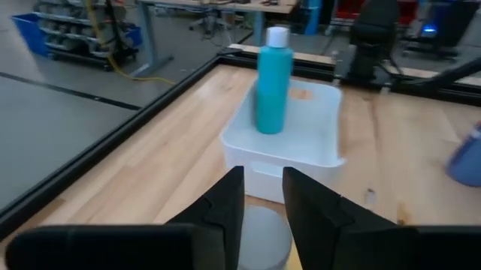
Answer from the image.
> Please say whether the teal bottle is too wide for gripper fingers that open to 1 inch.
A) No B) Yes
B)
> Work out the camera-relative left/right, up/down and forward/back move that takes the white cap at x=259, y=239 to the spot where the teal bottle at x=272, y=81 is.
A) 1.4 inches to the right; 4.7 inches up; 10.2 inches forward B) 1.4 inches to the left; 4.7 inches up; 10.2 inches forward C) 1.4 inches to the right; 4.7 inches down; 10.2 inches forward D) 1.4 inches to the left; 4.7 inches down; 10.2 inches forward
A)
